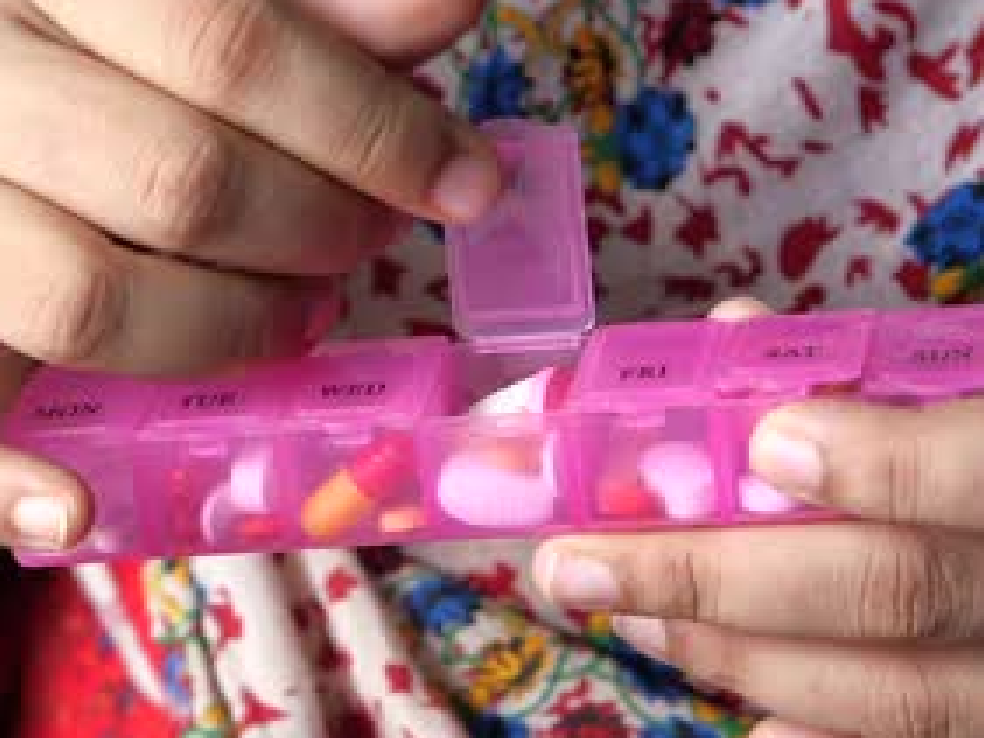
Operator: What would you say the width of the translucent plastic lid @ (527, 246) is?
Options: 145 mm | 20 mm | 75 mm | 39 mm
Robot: 20 mm
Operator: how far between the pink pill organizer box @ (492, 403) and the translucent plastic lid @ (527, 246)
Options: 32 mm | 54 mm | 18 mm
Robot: 32 mm
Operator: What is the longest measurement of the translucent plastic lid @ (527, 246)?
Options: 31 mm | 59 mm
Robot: 31 mm
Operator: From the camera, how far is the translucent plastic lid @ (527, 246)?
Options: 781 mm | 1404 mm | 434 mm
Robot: 434 mm
